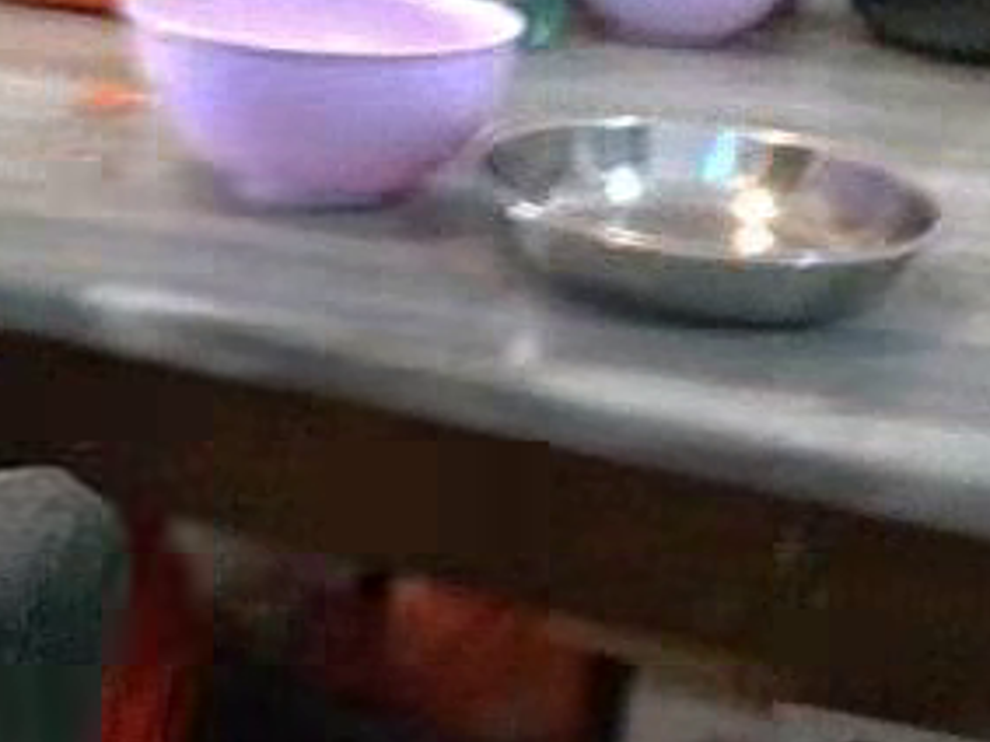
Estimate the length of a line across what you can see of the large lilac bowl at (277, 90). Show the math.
Real size: about 12.4 cm
Opposite edges: (138, 79), (497, 109)
Apparent size = sqrt((497 - 138)^2 + (109 - 79)^2) = 360 px
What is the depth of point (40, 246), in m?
0.444
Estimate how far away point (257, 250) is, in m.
0.454
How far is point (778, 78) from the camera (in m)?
0.761
